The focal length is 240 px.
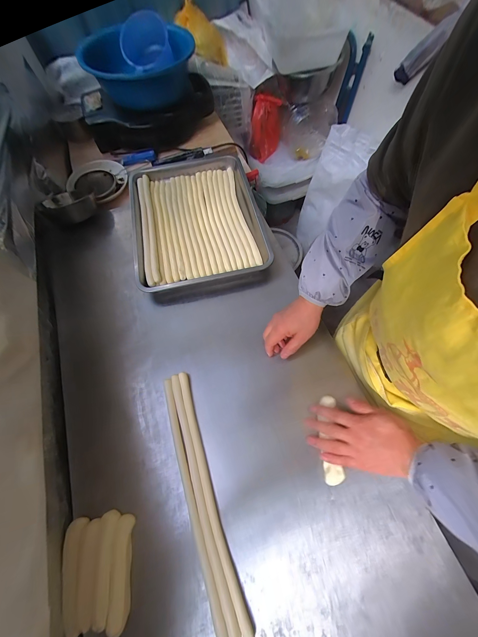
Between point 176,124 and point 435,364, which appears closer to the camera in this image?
point 435,364

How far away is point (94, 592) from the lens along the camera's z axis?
0.377m

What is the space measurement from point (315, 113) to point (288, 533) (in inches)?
59.33

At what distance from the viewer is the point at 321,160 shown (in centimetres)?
106.3

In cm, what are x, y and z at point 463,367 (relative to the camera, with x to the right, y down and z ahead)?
(20.1, 4.4, 21.3)

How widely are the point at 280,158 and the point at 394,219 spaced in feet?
3.664

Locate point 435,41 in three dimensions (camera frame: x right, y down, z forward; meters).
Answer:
(0.611, -0.864, 0.743)

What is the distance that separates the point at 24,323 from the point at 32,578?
0.351 m

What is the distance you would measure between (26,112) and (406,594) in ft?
4.537

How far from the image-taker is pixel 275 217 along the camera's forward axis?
157.0 cm

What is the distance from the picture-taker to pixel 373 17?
887 millimetres

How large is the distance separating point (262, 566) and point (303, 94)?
5.302 feet

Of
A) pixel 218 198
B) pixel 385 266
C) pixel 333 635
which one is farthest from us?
pixel 218 198

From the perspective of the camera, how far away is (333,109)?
1146 mm

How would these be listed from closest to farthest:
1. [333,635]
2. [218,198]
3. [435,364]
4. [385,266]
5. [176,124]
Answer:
[435,364], [385,266], [333,635], [218,198], [176,124]

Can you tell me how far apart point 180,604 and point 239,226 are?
30.91 inches

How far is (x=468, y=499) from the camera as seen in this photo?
0.946 feet

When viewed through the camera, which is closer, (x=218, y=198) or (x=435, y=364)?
(x=435, y=364)

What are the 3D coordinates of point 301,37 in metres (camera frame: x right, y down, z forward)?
(0.245, -1.099, 0.936)

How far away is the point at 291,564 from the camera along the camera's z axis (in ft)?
1.323

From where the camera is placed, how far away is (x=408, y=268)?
28.0 cm

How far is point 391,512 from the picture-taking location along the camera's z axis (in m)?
0.418

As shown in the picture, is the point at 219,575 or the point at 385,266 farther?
the point at 219,575
